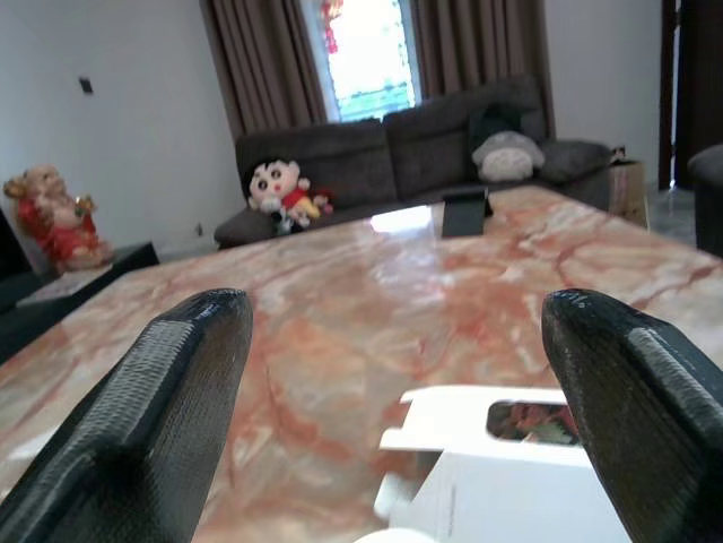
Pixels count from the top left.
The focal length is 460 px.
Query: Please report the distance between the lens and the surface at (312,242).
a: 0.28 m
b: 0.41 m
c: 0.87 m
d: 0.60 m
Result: c
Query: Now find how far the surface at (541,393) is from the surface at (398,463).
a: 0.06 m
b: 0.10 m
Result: b
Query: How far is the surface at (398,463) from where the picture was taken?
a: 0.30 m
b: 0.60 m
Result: a
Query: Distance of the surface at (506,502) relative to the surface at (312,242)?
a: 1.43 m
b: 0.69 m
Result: b
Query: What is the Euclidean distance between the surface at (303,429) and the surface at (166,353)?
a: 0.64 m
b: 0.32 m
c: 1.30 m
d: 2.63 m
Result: b
